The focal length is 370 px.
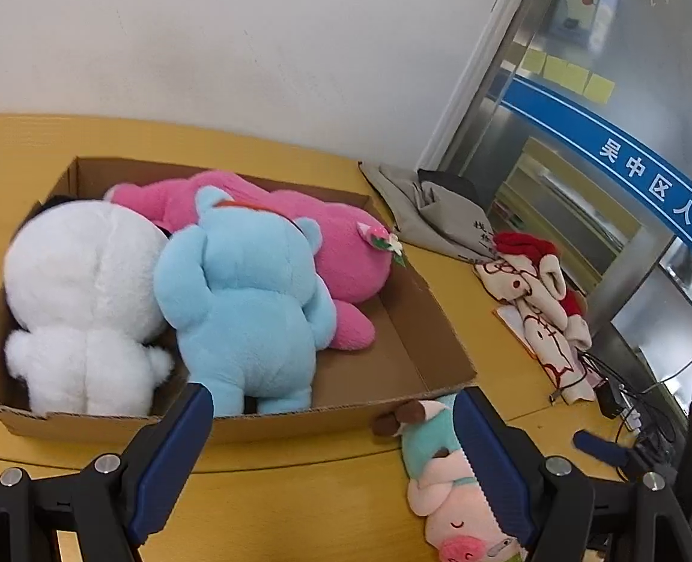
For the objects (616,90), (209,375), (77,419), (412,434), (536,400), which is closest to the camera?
(77,419)

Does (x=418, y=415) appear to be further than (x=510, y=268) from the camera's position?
No

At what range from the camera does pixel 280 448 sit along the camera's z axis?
0.997ft

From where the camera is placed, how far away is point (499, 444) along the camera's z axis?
0.08 metres

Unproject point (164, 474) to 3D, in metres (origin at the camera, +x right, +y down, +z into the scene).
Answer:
(-0.044, 0.047, 0.073)

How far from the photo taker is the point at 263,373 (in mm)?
268

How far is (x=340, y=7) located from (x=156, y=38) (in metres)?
0.43

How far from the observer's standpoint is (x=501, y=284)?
0.68 metres

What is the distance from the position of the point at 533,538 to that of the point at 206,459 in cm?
27.8

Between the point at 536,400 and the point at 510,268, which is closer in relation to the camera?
the point at 536,400

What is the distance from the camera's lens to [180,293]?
0.815 feet

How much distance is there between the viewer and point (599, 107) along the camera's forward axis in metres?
0.68

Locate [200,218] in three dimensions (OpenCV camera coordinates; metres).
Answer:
(-0.125, -0.055, 0.298)

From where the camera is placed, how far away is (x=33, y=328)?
0.20 m

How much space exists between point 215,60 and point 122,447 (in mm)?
797

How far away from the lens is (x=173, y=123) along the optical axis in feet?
2.50

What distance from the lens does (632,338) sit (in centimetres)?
62.2

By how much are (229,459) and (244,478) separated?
22mm

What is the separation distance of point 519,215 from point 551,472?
3.222ft

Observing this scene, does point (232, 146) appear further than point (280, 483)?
Yes

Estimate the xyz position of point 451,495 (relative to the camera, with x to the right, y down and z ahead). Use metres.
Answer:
(0.090, 0.178, 0.263)

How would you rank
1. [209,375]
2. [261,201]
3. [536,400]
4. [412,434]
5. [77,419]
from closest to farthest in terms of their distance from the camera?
[77,419] < [209,375] < [412,434] < [261,201] < [536,400]

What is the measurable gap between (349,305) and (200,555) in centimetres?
30.1
